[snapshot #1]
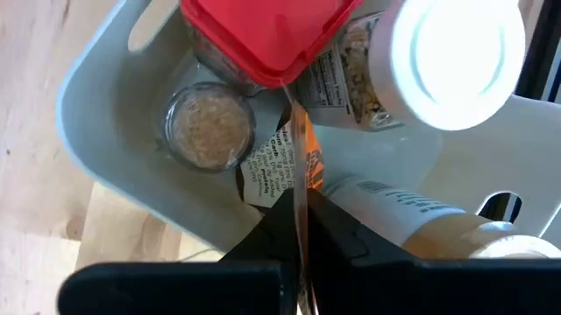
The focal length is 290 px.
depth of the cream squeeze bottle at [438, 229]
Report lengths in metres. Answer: 0.100
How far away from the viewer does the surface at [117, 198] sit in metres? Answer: 0.166
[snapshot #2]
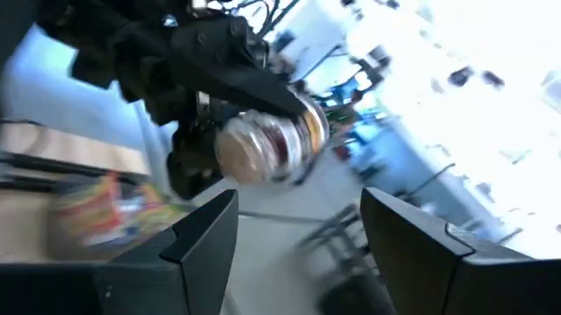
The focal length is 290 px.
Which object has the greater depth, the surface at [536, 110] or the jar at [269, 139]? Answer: surface at [536, 110]
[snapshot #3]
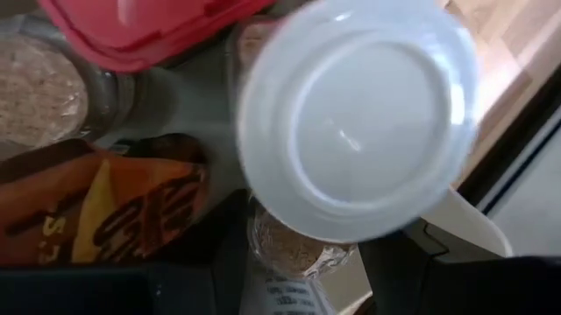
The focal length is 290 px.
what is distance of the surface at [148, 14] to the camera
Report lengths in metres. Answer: 0.058
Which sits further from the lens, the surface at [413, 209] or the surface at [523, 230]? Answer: surface at [523, 230]
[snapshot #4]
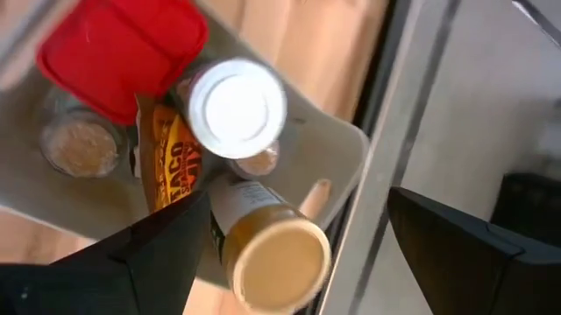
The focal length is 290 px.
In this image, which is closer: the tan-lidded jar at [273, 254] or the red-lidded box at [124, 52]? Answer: red-lidded box
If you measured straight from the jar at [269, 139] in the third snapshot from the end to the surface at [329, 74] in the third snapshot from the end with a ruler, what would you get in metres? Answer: 4.852
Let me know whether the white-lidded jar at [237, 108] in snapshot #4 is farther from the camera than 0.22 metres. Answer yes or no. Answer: no
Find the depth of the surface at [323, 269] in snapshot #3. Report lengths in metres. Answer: 0.090
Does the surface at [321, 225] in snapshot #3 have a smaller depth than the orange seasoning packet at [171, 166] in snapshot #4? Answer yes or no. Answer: yes
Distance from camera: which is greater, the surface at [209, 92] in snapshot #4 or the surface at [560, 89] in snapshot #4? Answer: surface at [560, 89] in snapshot #4
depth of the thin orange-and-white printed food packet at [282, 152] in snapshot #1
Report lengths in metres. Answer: 0.117
